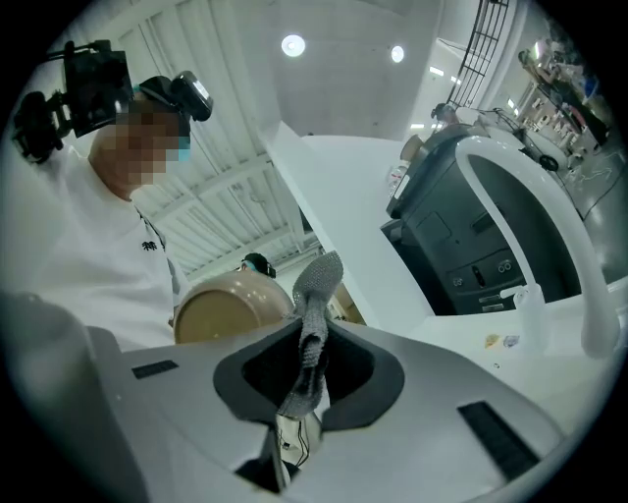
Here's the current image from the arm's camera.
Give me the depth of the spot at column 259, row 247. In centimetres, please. about 297.3 cm
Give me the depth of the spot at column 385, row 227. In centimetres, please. about 100.9 cm
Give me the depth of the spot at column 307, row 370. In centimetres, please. about 7.9 cm
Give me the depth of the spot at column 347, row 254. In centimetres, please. about 62.1 cm
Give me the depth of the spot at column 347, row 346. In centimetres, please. about 7.2 cm
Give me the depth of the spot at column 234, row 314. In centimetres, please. about 8.5 cm
